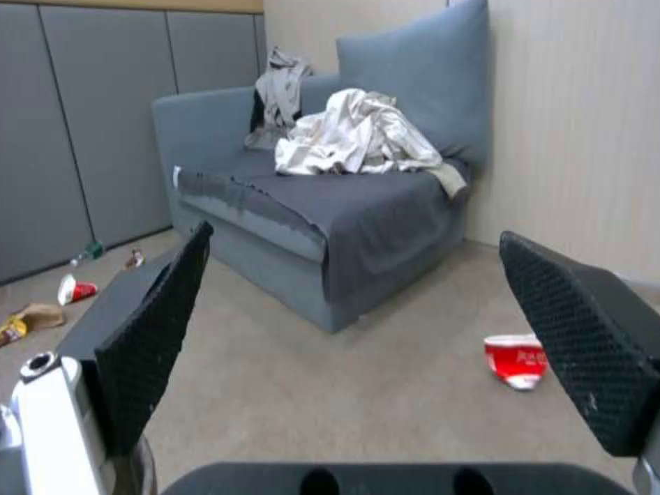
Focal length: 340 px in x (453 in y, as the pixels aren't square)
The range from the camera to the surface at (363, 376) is 80 cm.
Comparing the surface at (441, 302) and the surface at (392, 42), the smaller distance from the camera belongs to the surface at (441, 302).
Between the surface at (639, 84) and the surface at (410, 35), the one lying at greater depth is the surface at (410, 35).
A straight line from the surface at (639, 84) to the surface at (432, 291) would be 70 cm long.
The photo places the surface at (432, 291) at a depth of 108 cm.
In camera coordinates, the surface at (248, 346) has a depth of 95 cm.
